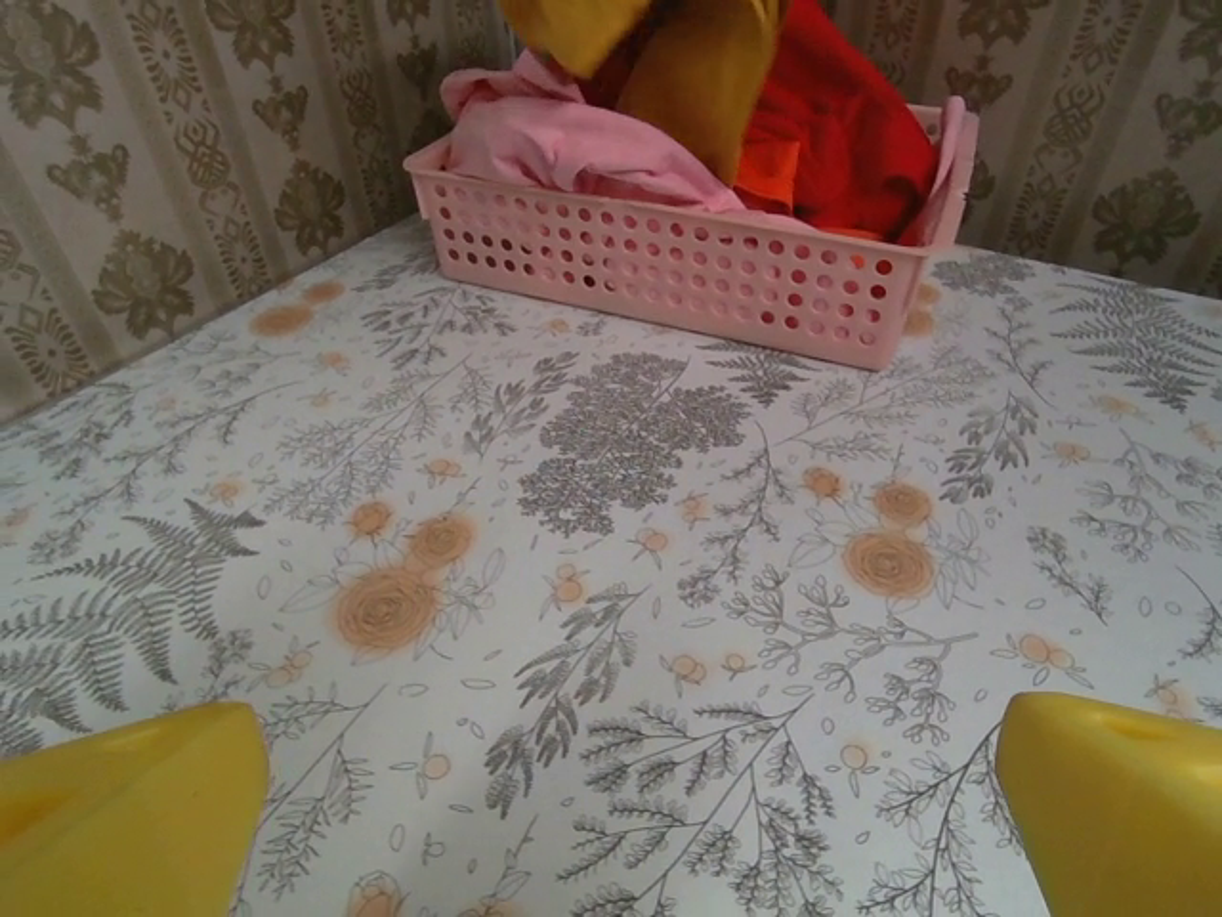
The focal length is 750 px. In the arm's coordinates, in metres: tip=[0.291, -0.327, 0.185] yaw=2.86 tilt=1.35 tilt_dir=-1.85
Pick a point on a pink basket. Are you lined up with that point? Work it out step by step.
Pink basket: pixel (667, 258)
Where the gripper would land if lowered straight down: below the image
Offset right in the image ≈ 0.027 m
Offset up in the image ≈ 0.376 m
Image right, in the arm's axes = (cos(yaw), sin(yaw)) = (cos(2.86), sin(2.86)) = (-0.961, 0.278)
Image up, in the arm's axes = (-sin(yaw), cos(yaw)) = (-0.278, -0.961)
Move = offset right × image right + offset up × image up = 0.027 × (-0.961, 0.278) + 0.376 × (-0.278, -0.961) = (-0.130, -0.354) m
New position = tip + move = (0.291, -0.327) + (-0.130, -0.354) = (0.161, -0.681) m
Length of the move = √((-0.130)² + (-0.354)²) = 0.377 m
Lined up (within 0.02 m)? 0.377 ≥ 0.02, so no
